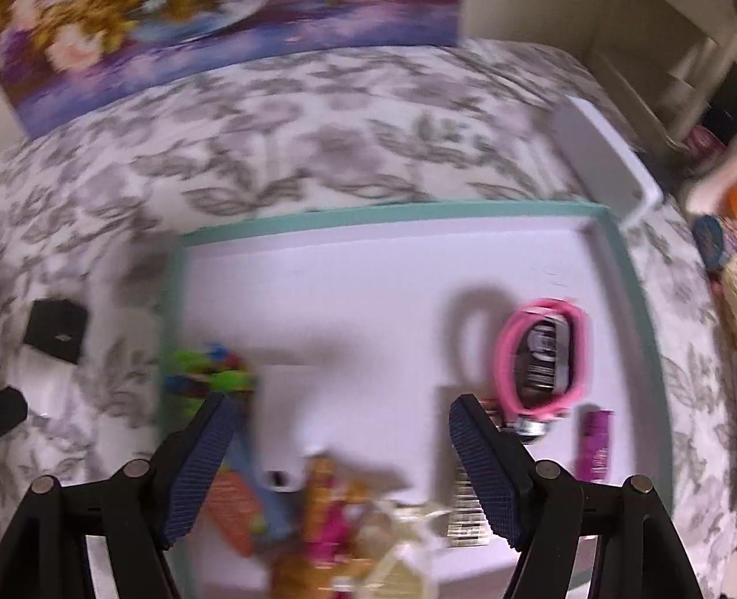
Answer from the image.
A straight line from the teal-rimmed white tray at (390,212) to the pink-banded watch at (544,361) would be 12 cm long.
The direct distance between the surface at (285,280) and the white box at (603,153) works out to 26 cm.
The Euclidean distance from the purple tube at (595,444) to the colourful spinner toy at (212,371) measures 21 cm.
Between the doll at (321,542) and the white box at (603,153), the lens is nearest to the doll.
